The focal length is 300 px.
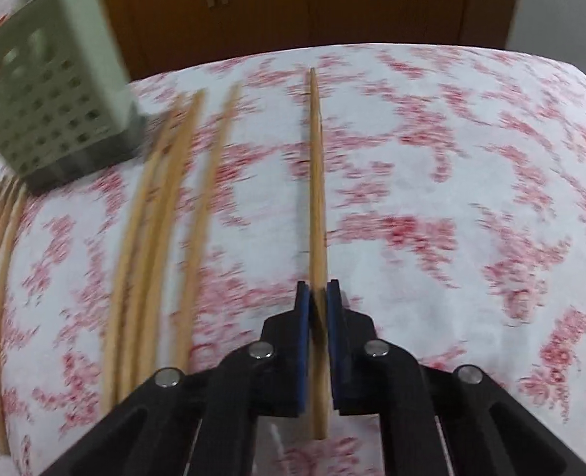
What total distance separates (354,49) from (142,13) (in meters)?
1.18

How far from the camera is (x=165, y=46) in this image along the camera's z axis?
1.05 metres

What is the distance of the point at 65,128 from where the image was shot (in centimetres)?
16.2

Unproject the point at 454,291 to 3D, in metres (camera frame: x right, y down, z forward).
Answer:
(0.075, 0.027, 0.127)

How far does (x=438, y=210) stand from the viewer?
152mm

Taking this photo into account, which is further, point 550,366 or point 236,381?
point 550,366

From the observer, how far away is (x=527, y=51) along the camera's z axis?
3.402 feet

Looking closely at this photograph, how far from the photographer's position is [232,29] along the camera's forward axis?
3.461 ft

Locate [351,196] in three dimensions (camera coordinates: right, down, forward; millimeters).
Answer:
(32, -22, 163)

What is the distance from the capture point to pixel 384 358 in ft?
0.24

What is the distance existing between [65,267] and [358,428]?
0.612 feet

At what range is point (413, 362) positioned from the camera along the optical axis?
72mm

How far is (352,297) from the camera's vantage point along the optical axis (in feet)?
0.43

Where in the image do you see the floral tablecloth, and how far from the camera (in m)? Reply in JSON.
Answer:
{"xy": [491, 215], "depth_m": 0.146}

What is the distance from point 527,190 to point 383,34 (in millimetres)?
1391

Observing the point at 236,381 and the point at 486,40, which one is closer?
the point at 236,381

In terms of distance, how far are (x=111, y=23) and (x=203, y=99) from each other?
1235 millimetres

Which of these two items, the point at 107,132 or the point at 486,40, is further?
the point at 486,40
